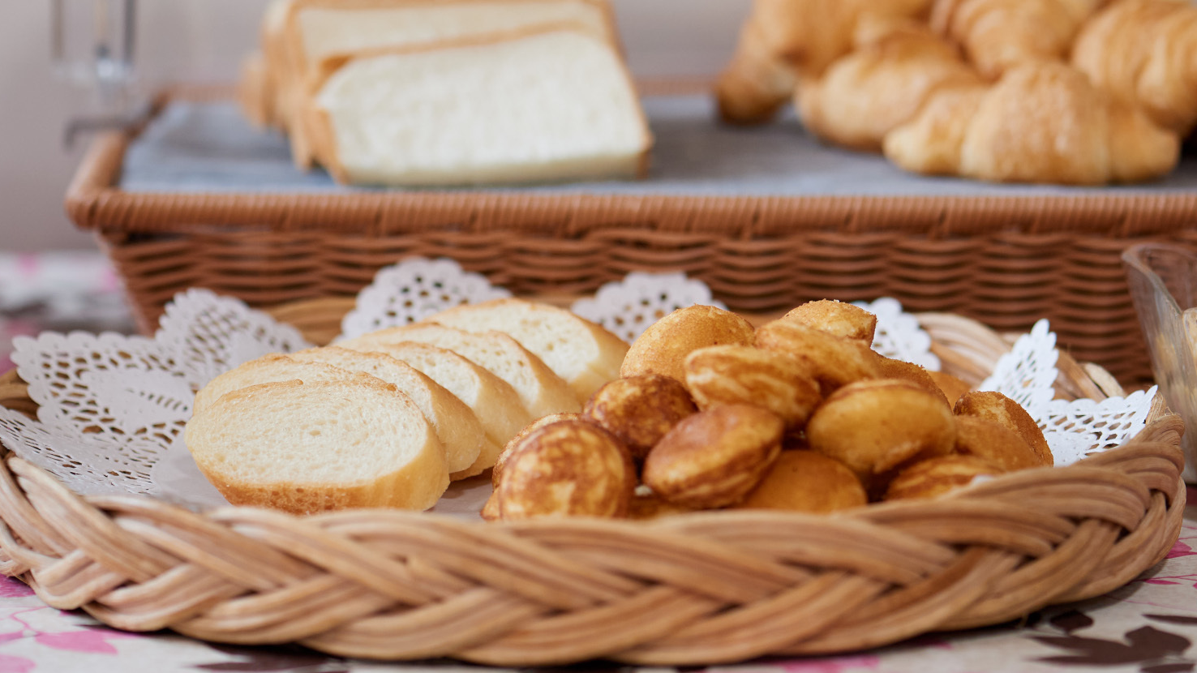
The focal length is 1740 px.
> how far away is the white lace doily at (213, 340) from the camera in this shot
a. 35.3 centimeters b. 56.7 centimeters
b.
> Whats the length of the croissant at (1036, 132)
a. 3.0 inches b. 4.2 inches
b.
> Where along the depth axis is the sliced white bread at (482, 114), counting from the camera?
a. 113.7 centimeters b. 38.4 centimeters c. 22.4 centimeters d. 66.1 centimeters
d.
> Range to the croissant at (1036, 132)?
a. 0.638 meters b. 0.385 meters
a.
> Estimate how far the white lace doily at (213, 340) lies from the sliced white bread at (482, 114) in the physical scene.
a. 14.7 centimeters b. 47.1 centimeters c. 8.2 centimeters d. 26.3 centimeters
a.
